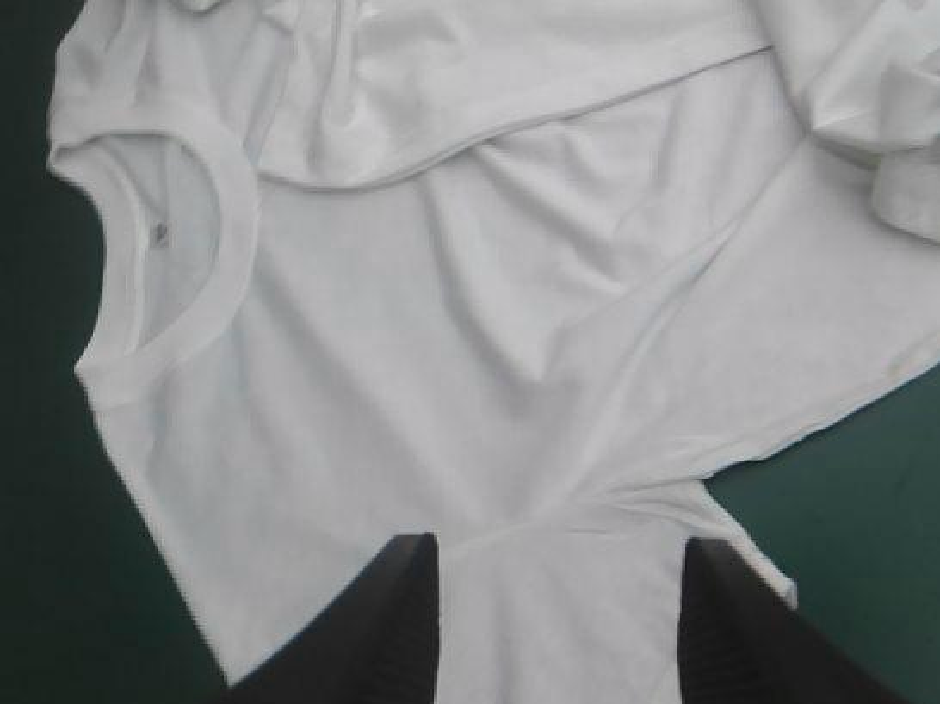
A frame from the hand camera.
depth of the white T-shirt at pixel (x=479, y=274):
16.4 inches
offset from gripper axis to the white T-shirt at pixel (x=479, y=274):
Left: 1.4 inches, down: 1.1 inches
